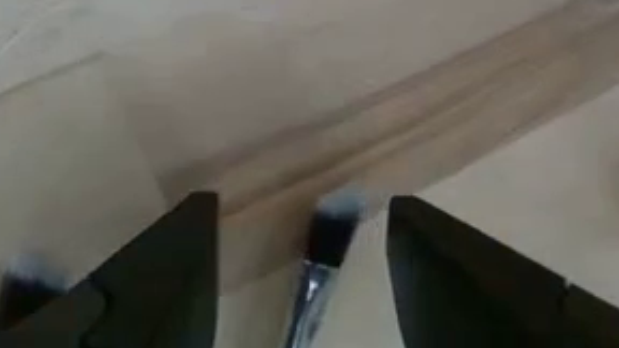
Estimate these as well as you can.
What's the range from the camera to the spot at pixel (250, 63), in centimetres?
11.0cm
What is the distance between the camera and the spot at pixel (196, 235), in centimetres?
8.9cm
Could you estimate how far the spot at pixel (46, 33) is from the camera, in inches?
3.8in
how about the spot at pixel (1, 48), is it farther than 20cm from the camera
No
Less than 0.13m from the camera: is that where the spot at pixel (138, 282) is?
Yes
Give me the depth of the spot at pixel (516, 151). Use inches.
5.2in
